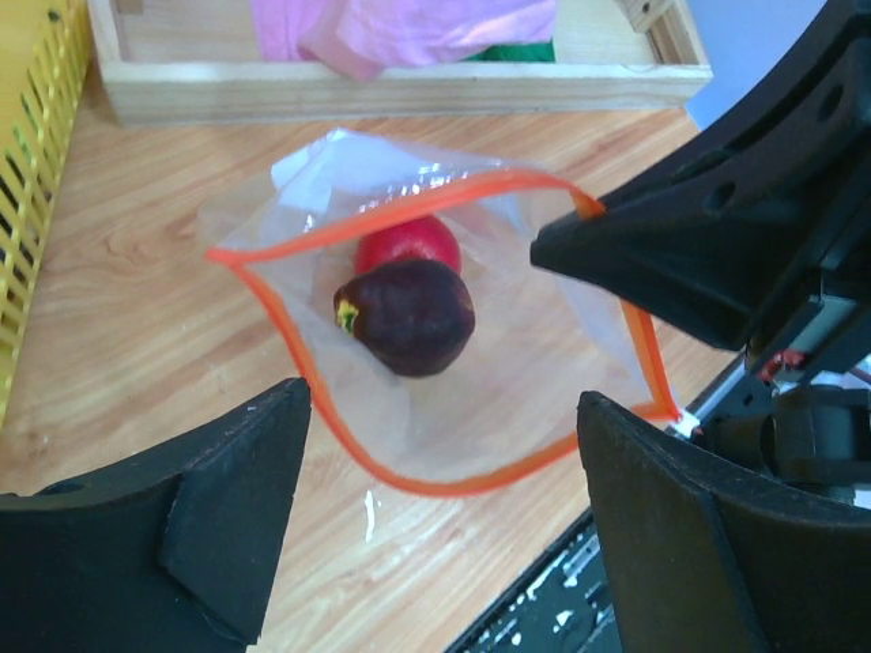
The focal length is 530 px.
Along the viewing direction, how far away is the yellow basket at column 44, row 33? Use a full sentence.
The yellow basket at column 44, row 33 sits 11.3 inches from the camera.
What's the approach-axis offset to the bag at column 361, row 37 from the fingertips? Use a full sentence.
Only counting the approach direction, the bag at column 361, row 37 is forward of the fingertip plane by 7.9 inches.
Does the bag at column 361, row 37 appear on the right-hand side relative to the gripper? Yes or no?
No.
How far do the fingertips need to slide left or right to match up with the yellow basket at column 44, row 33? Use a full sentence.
Lining my fingers up with the yellow basket at column 44, row 33 takes a sideways move of 8.8 inches left.
